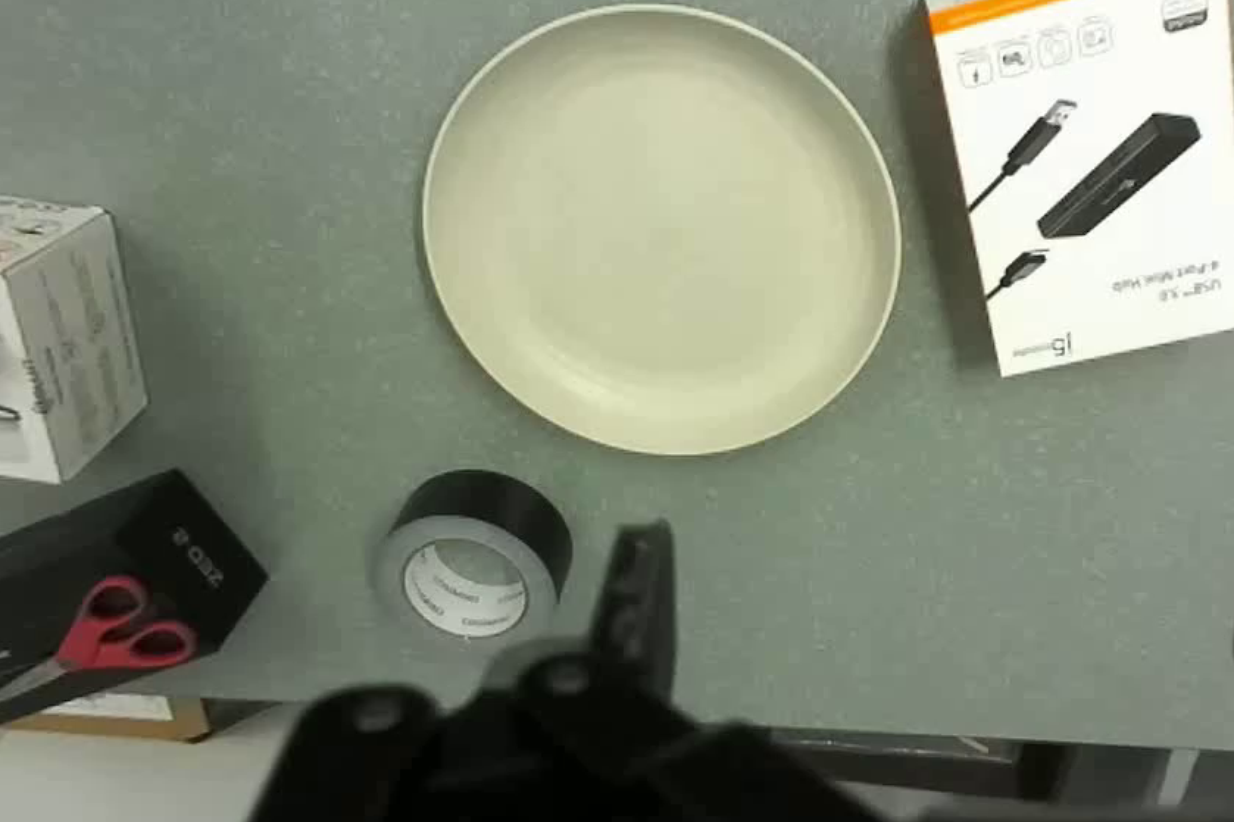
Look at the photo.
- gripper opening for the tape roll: 107 millimeters
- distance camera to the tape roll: 738 millimeters
